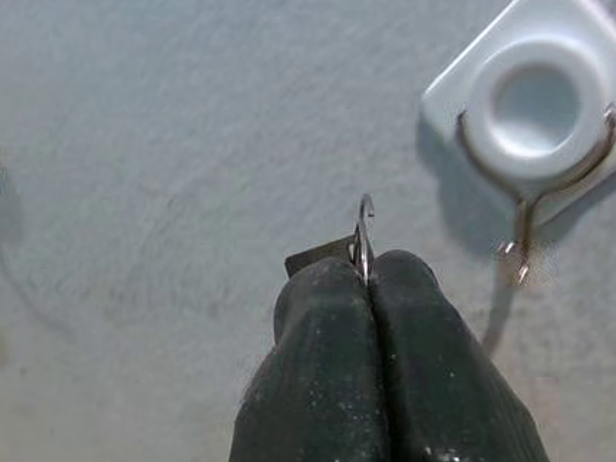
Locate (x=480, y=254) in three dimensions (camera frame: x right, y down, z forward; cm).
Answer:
(4.2, 0.6, 14.2)

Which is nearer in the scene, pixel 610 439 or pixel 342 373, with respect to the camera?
pixel 342 373

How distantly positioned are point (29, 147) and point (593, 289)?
20.5 centimetres

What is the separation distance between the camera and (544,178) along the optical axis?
0.127m

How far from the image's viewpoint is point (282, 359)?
0.217ft

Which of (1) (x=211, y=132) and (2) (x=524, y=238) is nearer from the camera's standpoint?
(2) (x=524, y=238)

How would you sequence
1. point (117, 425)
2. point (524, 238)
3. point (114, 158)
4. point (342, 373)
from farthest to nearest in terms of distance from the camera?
point (117, 425) > point (114, 158) > point (524, 238) > point (342, 373)

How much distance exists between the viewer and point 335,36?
15.2cm

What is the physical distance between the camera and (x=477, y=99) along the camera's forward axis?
12.8cm

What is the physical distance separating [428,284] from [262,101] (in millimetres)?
93

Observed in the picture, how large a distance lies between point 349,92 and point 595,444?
0.349 ft

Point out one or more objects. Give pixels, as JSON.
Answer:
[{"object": "key ring", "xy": [364, 236]}]

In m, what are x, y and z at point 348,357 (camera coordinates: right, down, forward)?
(0.005, 0.014, 0.065)

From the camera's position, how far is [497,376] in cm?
6.6

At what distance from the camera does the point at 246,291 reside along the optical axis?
18.9 centimetres

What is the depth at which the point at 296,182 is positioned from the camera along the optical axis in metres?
0.169

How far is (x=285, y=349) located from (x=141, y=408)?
0.187m

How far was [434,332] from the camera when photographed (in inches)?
2.71
